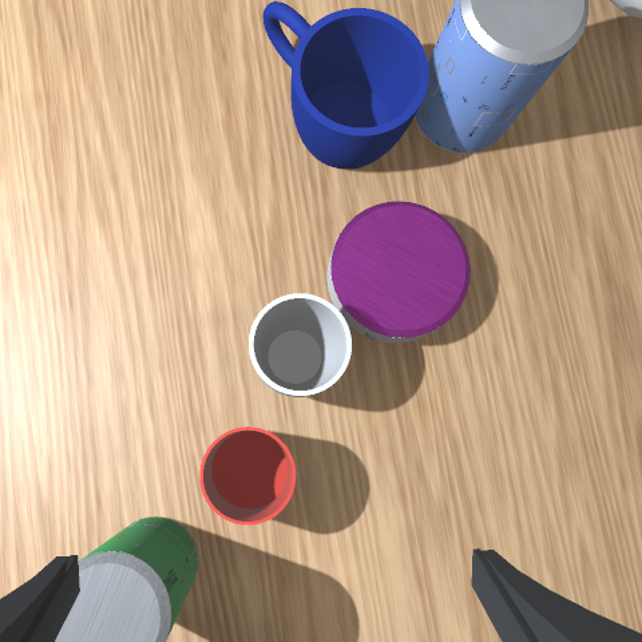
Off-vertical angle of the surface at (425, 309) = 90°
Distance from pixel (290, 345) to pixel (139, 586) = 190 mm
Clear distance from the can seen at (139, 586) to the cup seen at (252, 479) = 27 mm
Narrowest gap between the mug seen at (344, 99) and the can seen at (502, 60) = 6 mm
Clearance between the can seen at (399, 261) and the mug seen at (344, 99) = 30 mm
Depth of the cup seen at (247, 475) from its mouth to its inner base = 57 mm
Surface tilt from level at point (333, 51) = 86°
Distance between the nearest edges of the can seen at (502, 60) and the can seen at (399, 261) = 53 mm
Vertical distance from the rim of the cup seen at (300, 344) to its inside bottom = 66 mm
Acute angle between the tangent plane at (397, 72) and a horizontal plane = 85°
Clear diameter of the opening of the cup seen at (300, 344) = 51 mm
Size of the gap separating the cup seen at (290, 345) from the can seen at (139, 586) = 96 mm
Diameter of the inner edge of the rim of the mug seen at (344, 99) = 69 mm
